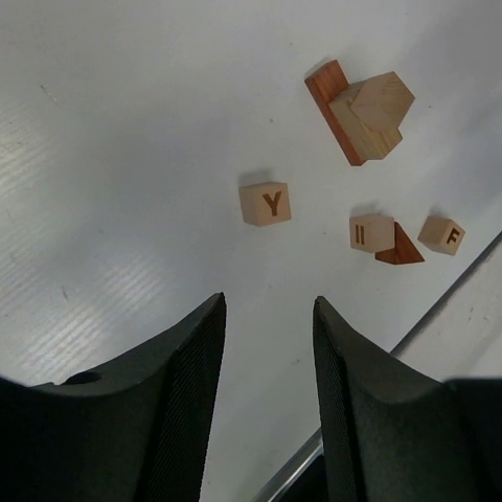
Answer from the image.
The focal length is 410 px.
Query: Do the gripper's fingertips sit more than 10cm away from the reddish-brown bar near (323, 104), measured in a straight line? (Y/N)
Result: Y
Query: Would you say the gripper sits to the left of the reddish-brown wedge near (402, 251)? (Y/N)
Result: Y
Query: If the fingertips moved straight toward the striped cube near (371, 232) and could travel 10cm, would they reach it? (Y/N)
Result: N
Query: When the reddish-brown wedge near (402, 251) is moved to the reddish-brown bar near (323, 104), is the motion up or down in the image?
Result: up
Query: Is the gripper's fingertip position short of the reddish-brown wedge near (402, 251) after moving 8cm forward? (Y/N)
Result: Y
